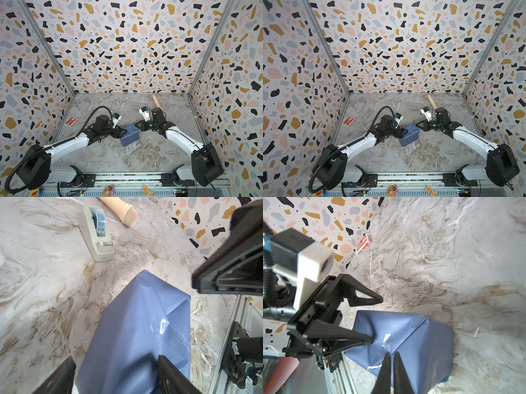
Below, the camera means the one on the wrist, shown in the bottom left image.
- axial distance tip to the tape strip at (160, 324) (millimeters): 23
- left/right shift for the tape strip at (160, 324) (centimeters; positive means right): 4
